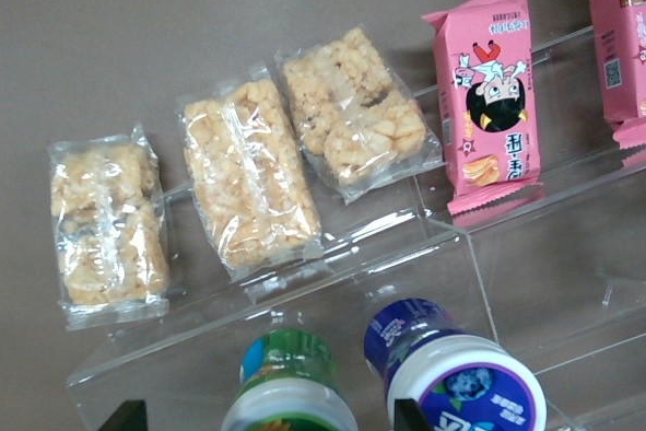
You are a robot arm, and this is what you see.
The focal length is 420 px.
Give the horizontal offset in the image from the fingertips to the green gum at column 289, row 429. In centimetres, please. Answer in JSON. Positive means right.
Answer: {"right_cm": 0.6}
The green gum at column 289, row 429: how far above or below the gripper axis, as the wrist camera sees it, in centimetres? Answer in JSON. Positive means up.
Answer: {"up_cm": -0.6}
Depth estimate for the green gum at column 289, row 429, please. In centimetres, please. Answer in JSON.
Answer: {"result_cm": 14.9}
